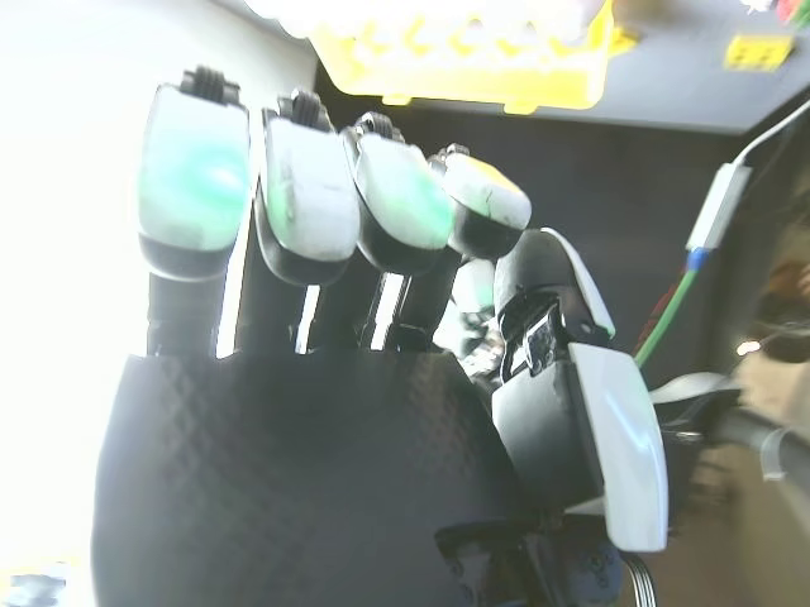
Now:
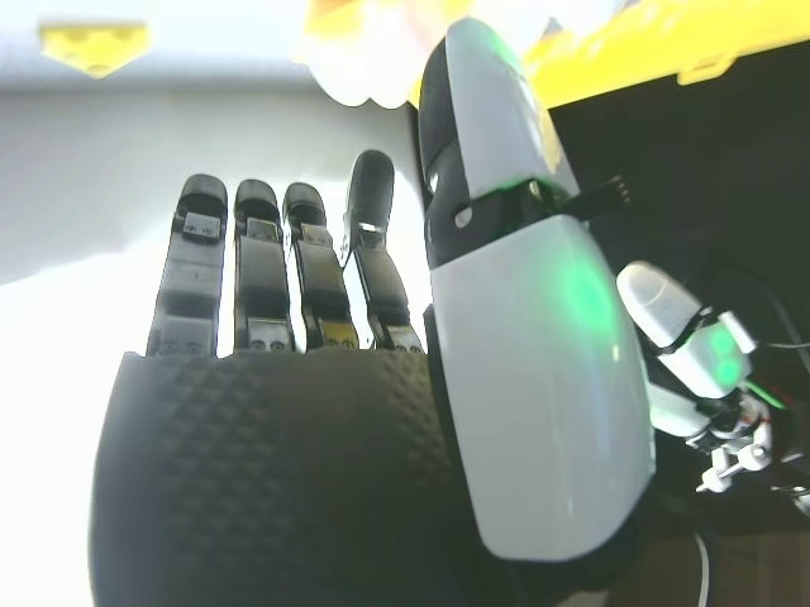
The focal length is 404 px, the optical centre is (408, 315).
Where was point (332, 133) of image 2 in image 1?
[270, 70]
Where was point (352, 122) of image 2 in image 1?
[291, 68]
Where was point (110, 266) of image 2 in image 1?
[24, 94]
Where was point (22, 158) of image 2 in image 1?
out of view
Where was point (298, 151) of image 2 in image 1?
[234, 71]
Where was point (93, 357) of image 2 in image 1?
out of view
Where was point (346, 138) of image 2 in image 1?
[281, 79]
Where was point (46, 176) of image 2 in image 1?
out of view
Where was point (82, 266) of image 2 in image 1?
out of view
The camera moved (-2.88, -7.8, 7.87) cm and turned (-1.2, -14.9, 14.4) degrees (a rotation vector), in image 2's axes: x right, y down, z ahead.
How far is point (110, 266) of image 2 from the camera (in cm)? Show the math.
In image 1: (24, 94)
Lens distortion: too large to triangulate
Depth ~ 30.8 cm
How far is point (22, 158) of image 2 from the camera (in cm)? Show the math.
In image 1: out of view, so can't triangulate
Depth ~ 27.1 cm
